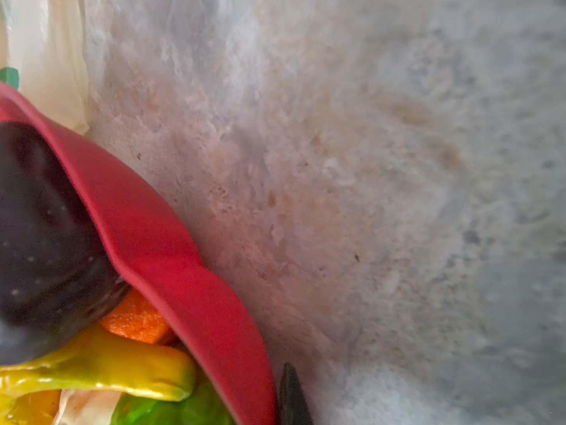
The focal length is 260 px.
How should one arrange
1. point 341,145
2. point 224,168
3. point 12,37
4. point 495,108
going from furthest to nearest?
point 12,37
point 224,168
point 341,145
point 495,108

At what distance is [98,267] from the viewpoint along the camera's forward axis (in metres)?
0.07

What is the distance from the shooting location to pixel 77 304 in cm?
6.7

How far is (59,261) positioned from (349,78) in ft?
0.28

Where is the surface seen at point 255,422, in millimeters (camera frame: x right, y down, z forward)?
(-7, 48, 62)

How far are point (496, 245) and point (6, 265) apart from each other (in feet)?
0.37

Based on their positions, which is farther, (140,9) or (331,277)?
(140,9)

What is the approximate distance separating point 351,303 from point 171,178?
10.4 cm

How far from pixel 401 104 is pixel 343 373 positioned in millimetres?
88

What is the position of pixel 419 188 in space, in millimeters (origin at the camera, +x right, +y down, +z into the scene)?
(35, -5, 68)

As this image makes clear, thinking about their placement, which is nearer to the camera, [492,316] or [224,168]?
[492,316]

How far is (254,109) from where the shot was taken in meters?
0.09

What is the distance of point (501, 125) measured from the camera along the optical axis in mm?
57

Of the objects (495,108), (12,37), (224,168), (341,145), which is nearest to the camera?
(495,108)

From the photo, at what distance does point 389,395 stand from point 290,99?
0.10 m

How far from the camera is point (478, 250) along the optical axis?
6.4 centimetres

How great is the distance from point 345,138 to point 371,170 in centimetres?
1.1

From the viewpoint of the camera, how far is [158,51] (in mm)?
116

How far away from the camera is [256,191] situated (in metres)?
0.10

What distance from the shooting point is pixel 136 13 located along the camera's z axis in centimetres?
11.8

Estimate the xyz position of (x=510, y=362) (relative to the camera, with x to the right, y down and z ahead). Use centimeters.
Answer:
(5.7, 3.5, 6.6)

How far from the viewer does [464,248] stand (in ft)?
0.22
